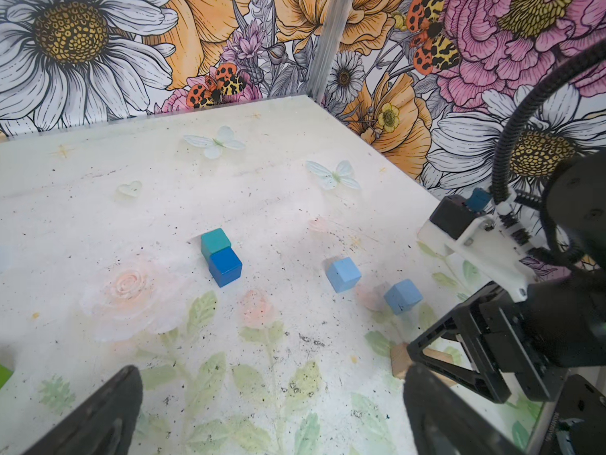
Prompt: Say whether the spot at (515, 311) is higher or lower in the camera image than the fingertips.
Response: higher

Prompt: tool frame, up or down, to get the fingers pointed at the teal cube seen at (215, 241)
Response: down

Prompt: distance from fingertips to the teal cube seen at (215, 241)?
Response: 10.5 in

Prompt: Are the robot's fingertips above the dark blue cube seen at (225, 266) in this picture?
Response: no

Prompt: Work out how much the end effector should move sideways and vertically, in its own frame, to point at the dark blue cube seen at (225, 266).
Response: left 2.2 in, down 3.9 in

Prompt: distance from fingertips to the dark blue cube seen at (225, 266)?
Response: 9.5 in

